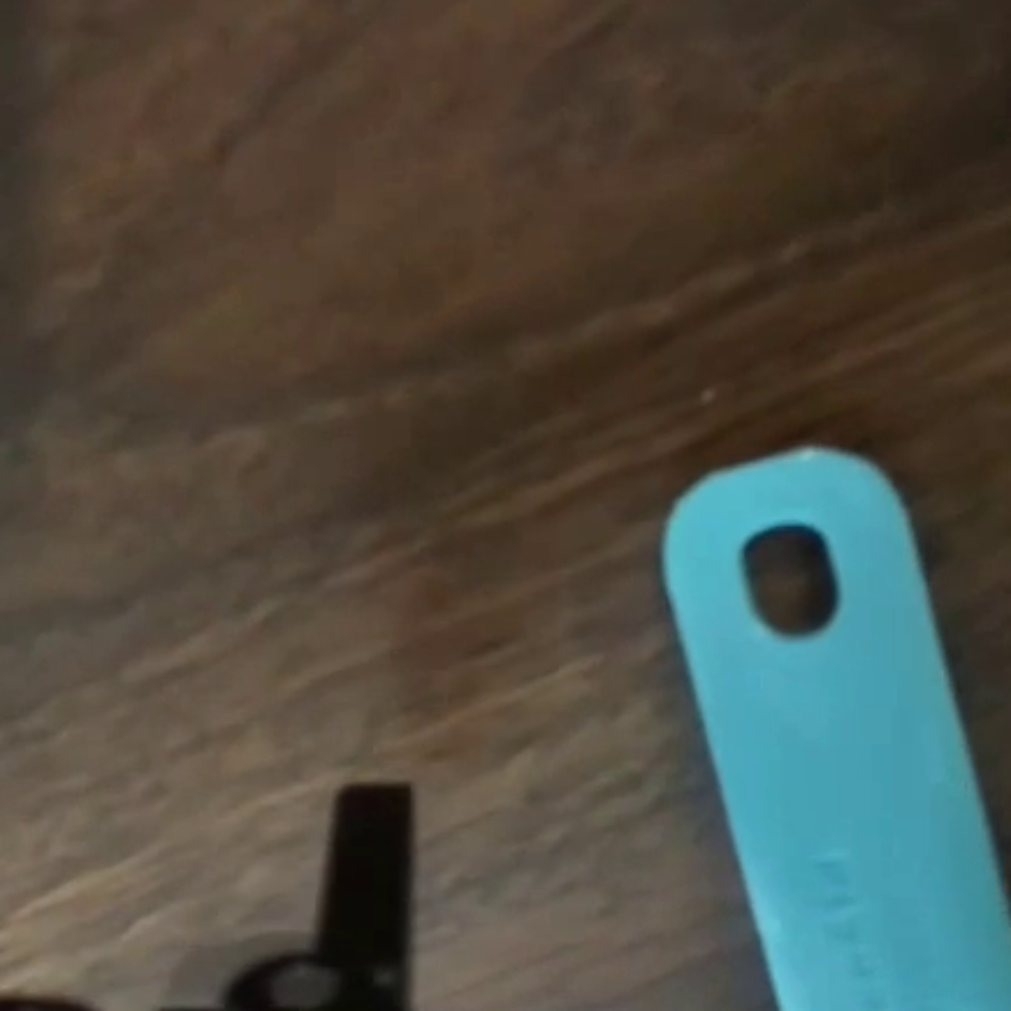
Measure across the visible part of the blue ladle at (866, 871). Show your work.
Actual size ~ 2.3 cm
Edge pixels: (749, 902), (991, 838)
Apparent size = sqrt((991 - 749)**2 + (902 - 838)**2) = 250 px
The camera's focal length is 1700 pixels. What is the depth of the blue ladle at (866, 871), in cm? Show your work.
Depth = focal length * actual size / apparent size = 1700 * 2.3 / 250 = 15.6 cm
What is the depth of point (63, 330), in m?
0.160
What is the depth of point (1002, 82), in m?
0.137
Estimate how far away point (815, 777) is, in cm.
15.8
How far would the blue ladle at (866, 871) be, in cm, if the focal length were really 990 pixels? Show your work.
Depth = focal length * actual size / apparent size = 990 * 2.3 / 250 = 9.1 cm
